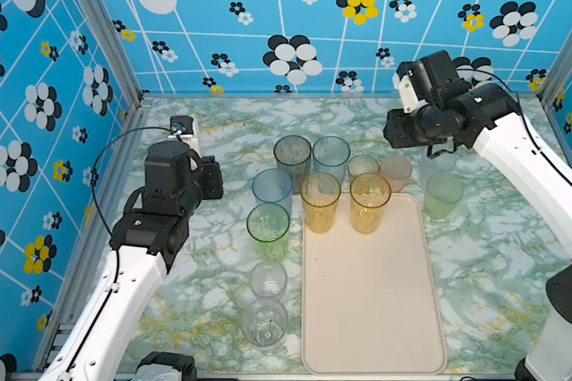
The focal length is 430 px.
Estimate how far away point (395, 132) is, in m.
0.723
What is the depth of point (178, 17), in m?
1.080
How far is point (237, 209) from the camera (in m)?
1.004
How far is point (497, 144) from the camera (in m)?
0.538
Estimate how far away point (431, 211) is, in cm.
97.4
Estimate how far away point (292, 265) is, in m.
0.915
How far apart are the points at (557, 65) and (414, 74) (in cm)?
73.5
